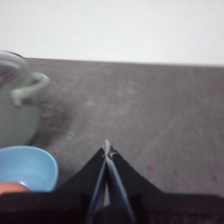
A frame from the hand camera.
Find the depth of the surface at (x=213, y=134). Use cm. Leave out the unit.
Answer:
39.5
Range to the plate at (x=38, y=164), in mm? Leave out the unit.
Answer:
286
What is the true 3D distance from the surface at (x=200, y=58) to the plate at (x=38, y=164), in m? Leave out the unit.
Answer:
0.630
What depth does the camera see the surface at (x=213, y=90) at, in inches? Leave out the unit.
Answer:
21.8
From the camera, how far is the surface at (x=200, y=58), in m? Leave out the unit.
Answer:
0.710
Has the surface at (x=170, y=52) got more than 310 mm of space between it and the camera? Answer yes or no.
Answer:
Yes.
